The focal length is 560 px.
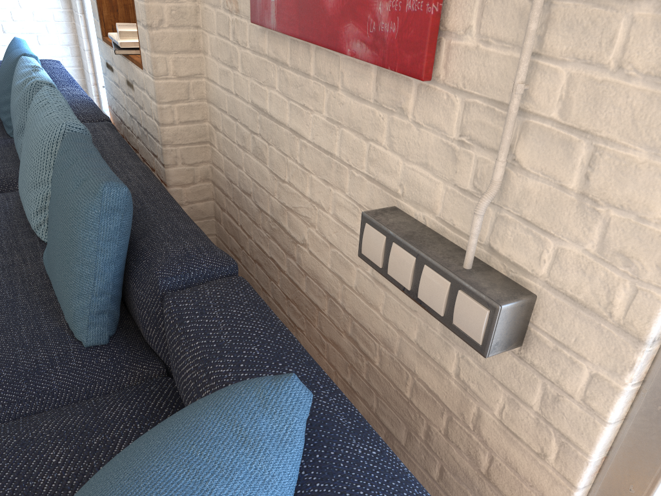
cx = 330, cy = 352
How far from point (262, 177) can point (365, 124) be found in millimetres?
621

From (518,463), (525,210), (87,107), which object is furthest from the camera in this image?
(87,107)

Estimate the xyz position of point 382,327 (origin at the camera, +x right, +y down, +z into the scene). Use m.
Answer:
(0.12, -0.06, 1.33)

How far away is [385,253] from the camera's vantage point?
1.09m

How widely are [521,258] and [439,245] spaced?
0.17 meters

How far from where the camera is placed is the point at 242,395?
2.89 ft

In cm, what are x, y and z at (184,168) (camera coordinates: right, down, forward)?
(-54, -69, 209)

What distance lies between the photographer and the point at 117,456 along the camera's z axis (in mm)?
879

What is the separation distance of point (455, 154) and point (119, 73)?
1902 millimetres

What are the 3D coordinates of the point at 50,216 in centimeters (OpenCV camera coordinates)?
(-77, -37, 155)

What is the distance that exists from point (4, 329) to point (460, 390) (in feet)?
3.85

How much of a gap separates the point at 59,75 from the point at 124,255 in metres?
2.14

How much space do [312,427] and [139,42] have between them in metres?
1.67

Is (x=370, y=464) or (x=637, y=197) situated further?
(x=370, y=464)

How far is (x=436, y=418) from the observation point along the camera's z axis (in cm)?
123

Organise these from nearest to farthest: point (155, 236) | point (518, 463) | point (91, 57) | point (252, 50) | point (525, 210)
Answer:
1. point (525, 210)
2. point (518, 463)
3. point (155, 236)
4. point (252, 50)
5. point (91, 57)

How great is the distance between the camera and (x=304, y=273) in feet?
5.38

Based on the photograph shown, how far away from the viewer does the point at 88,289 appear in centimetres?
138

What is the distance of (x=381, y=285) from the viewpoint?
4.22ft

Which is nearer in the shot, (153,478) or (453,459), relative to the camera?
(153,478)

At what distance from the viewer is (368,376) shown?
1451mm

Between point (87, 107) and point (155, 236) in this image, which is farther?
point (87, 107)

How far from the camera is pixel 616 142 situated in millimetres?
713
